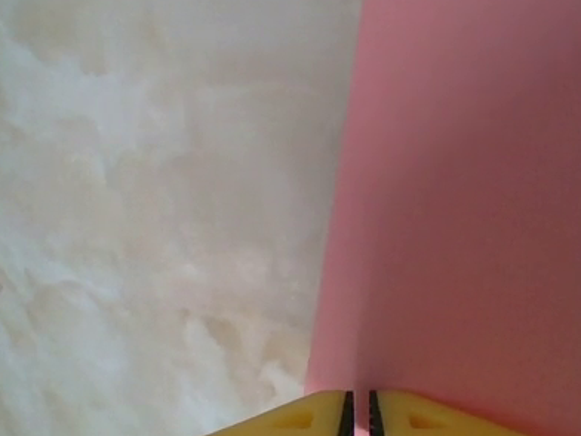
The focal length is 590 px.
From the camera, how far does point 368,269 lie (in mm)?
94

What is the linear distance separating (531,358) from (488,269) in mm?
14

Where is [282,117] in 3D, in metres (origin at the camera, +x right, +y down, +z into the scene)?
(-0.001, -0.017, 0.096)

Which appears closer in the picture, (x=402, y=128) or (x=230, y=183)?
(x=402, y=128)

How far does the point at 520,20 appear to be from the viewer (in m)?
0.068

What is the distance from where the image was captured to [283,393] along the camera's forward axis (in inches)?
4.60

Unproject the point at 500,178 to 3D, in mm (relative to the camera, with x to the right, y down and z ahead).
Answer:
(28, -5, 75)

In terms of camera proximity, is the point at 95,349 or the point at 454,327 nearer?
the point at 454,327

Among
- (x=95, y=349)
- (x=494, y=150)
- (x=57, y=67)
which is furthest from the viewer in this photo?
(x=95, y=349)

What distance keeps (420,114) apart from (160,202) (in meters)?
0.063

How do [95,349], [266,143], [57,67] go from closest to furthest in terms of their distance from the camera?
[266,143] < [57,67] < [95,349]

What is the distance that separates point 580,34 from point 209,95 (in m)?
0.063

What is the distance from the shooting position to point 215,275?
0.119 m

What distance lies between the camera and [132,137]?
0.122 metres

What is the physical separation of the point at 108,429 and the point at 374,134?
123 mm

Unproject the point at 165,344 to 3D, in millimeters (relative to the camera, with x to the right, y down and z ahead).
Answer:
(-28, 29, 137)

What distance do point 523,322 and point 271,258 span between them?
47 mm

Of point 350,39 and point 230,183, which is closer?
point 350,39

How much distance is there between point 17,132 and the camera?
150 mm

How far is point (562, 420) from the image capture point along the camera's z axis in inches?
3.12

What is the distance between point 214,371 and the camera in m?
0.129

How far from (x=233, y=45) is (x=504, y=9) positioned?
0.153 feet

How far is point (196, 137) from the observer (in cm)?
11.1
